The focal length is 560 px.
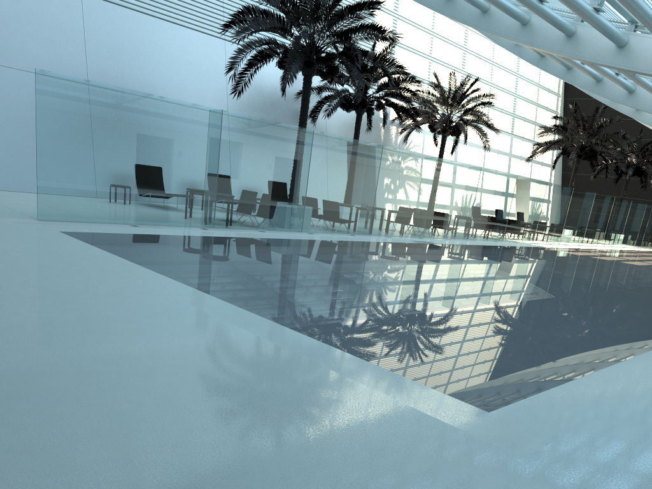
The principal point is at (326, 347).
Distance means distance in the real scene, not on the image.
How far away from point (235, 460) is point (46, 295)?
3667 mm

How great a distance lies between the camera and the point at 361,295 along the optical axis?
26.2ft

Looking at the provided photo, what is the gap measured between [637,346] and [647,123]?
54.2 feet

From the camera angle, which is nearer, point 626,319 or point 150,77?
point 626,319

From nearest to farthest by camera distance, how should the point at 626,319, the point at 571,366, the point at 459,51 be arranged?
the point at 571,366
the point at 626,319
the point at 459,51

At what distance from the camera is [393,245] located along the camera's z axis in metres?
15.7

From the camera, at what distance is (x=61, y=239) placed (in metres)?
9.06

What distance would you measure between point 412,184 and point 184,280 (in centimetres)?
1240

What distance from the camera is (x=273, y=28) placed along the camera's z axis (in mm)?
13943

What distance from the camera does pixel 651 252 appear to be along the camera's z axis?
106 ft

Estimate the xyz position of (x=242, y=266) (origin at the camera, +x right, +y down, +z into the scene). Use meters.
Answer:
(-1.35, -1.31, 8.95)

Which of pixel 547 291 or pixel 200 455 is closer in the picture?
pixel 200 455

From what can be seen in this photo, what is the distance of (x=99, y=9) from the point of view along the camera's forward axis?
16586 mm

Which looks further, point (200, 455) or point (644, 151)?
point (644, 151)

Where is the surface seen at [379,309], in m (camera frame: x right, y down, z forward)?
(0.70, -0.50, 7.23)

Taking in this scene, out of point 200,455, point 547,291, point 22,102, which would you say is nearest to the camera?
point 200,455

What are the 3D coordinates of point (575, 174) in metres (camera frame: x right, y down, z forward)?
(12.82, -8.90, 28.54)

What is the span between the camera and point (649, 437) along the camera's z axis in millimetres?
4038

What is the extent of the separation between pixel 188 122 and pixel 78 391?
1009 centimetres

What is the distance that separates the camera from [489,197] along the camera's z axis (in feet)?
70.2

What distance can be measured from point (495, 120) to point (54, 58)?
25424mm

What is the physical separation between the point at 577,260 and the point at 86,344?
18.5 meters

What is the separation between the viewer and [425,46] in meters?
27.7
